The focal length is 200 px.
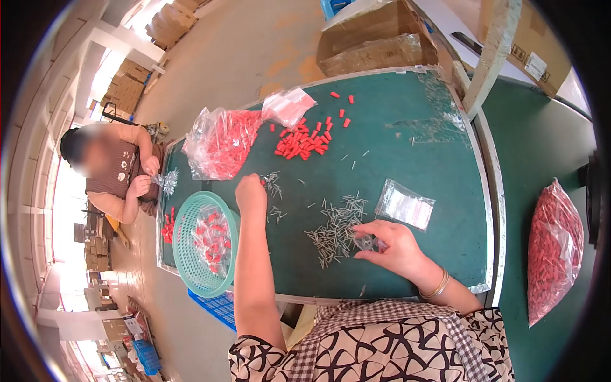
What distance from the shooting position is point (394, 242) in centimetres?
26.6

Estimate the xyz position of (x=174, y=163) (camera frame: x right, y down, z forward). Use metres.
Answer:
(-0.576, -0.161, 0.718)

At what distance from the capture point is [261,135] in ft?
1.753

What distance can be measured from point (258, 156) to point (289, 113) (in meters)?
0.147

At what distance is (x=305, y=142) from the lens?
46.7 cm

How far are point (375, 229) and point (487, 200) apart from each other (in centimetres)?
29.3

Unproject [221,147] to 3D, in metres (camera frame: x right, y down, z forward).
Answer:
(-0.251, -0.158, 0.535)

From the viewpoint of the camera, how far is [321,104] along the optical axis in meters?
0.478

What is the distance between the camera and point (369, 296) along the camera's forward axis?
1.192ft

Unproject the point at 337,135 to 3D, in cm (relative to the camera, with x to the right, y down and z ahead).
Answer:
(7.8, -15.3, 44.6)

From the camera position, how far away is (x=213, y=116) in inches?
20.67

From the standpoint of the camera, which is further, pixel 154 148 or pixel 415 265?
pixel 154 148

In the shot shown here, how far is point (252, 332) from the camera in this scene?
25.9cm

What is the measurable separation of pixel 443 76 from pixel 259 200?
593mm

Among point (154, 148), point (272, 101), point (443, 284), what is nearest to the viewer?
point (443, 284)

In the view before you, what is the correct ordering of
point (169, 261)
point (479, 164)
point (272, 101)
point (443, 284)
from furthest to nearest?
1. point (169, 261)
2. point (272, 101)
3. point (479, 164)
4. point (443, 284)

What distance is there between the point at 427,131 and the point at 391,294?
36.7 centimetres

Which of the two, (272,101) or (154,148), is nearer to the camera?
(272,101)

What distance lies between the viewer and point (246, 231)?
1.239 feet

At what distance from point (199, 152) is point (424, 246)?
65.1cm

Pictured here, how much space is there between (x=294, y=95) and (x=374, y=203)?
358 millimetres

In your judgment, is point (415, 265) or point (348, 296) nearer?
point (415, 265)

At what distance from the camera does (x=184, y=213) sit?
19.39 inches
